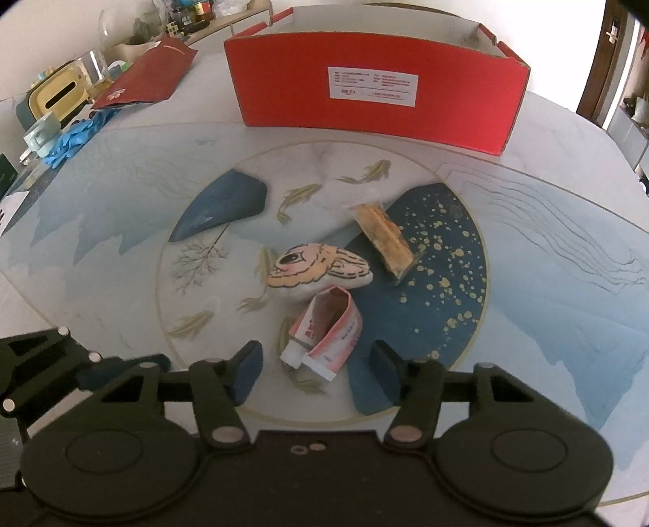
[request] If things can only be pushed rightward in the camera's view, which of the folded pink toothpaste tube or the red folder should be pushed to widen the gap between them?
[reply] the folded pink toothpaste tube
[request] From the camera's angle, does the folded pink toothpaste tube head right if it's pushed away from the red folder?
[reply] yes
